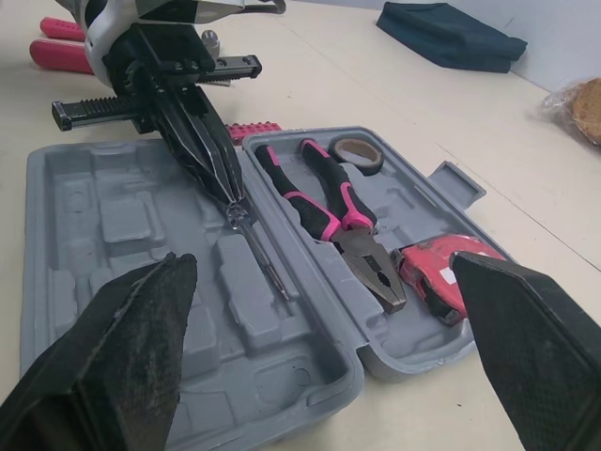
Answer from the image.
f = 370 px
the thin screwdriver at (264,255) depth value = 19.8 centimetres.
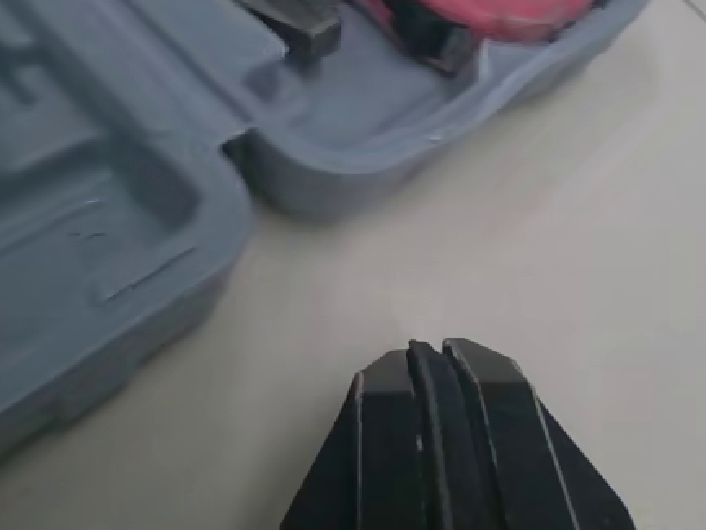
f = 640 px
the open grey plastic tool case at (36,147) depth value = 10.6 centimetres.
